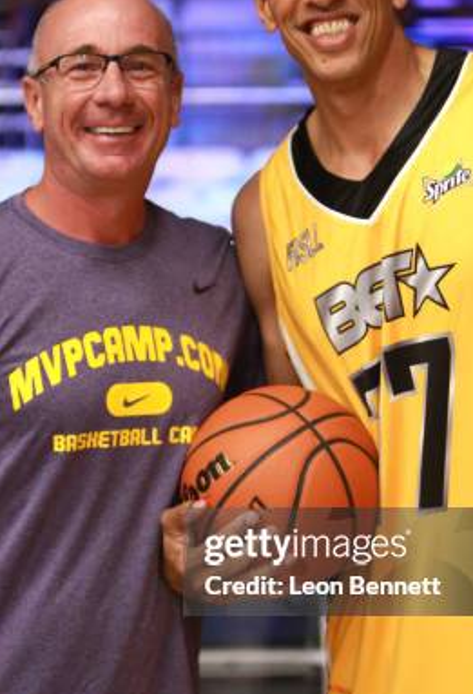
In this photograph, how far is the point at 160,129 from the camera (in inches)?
86.5

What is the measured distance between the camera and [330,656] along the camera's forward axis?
7.46ft

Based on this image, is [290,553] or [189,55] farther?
[189,55]

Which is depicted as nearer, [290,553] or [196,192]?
[290,553]

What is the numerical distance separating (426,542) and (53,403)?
1.84 feet

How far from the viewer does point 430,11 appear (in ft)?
35.0

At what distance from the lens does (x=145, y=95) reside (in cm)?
216

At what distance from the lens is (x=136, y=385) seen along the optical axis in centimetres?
209

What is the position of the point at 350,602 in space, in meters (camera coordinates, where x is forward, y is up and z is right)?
(2.19, -0.37, 0.17)

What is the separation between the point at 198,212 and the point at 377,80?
6.51 m

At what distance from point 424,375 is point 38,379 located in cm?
54

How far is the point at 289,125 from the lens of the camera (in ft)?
31.2

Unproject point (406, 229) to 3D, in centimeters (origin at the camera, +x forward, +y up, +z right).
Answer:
(216, 17, 24)

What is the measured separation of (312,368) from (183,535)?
380 mm

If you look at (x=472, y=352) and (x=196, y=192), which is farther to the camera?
(x=196, y=192)

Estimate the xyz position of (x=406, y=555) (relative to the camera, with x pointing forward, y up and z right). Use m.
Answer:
(2.13, -0.30, 0.24)

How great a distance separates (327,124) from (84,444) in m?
0.65

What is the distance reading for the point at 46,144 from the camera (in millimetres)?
2214

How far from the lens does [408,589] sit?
2.13 meters

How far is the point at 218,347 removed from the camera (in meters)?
2.21

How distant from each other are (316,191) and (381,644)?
27.2 inches
